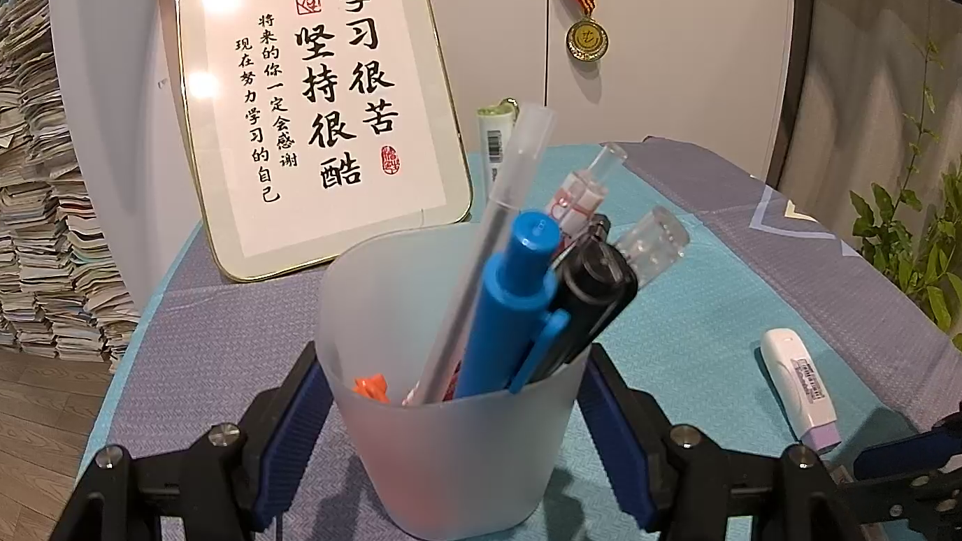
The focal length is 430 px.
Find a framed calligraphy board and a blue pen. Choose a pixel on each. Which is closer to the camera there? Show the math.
Framed calligraphy board: at (316, 91), depth ≈ 27.2 cm
Blue pen: at (514, 330), depth ≈ 6.0 cm
Compare the depths: 6.0 < 27.2
Answer: blue pen
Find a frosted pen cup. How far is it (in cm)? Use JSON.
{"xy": [456, 469], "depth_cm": 9.3}
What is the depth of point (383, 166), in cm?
29.4
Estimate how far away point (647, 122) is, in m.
0.662
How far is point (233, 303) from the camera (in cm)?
24.6
